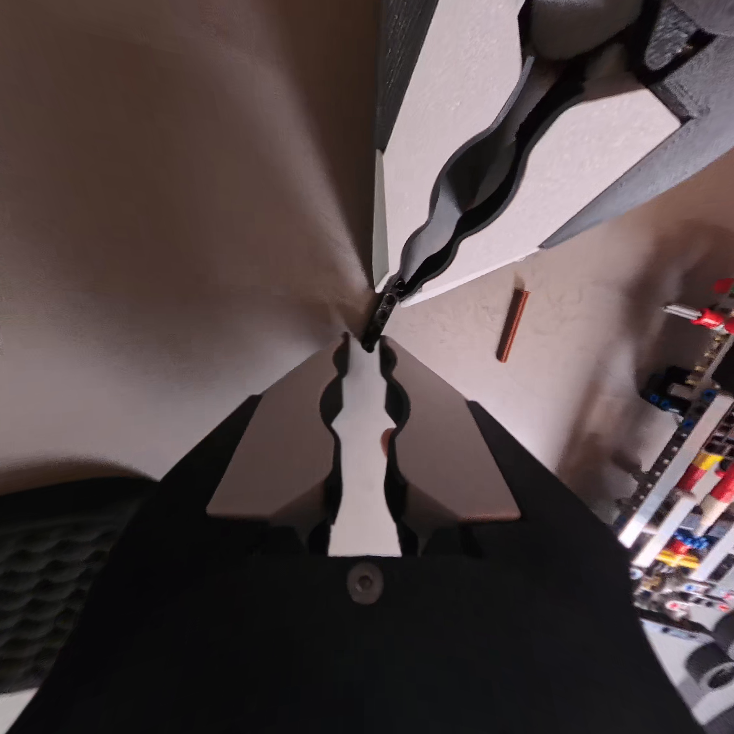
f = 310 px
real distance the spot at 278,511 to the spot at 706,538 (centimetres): 24.3
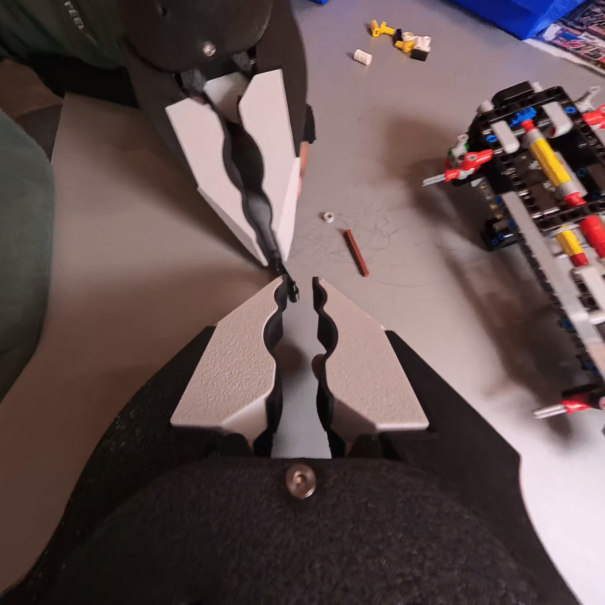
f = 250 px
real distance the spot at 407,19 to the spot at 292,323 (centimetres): 38.3
